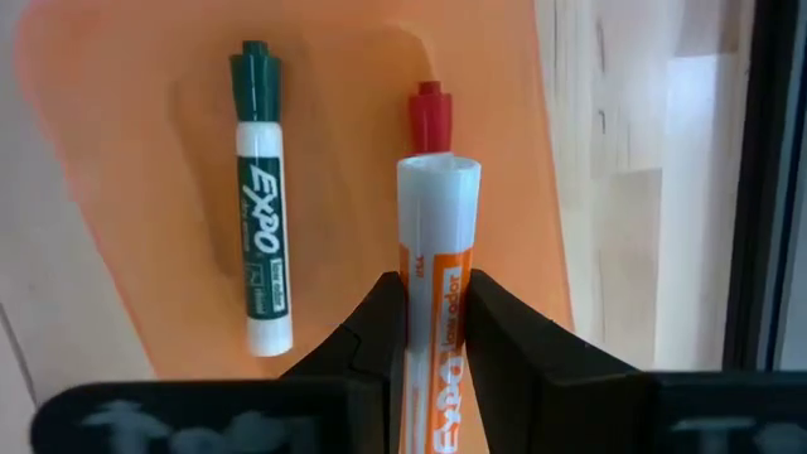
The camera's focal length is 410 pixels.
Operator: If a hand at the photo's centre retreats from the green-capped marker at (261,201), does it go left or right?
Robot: right
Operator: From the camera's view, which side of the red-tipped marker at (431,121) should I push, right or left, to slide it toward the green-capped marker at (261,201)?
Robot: right
